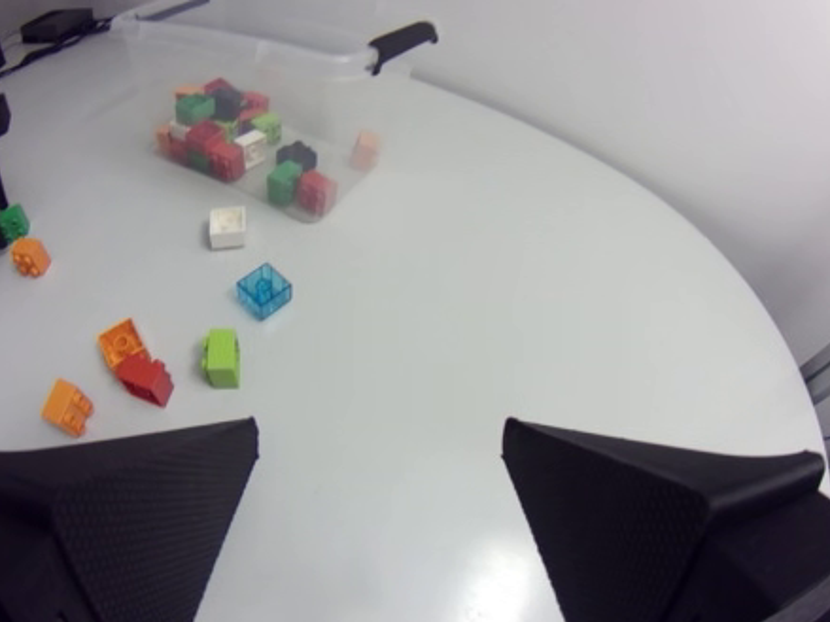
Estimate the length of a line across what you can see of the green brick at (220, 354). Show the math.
Physical size ≈ 3.9 cm
Edge pixels: (220, 329), (220, 386)
Size in pixels = 386 - 329 = 57 px
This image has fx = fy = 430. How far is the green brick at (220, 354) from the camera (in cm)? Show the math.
Depth = focal length × physical size / size in pixels = 430 × 3.9 / 57 = 29.4 cm
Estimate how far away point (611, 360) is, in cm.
36.9
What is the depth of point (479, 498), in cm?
28.0
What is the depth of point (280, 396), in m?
0.30
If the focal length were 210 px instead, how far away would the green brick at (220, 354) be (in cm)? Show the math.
Depth = focal length × physical size / size in pixels = 210 × 3.9 / 57 = 14.4 cm
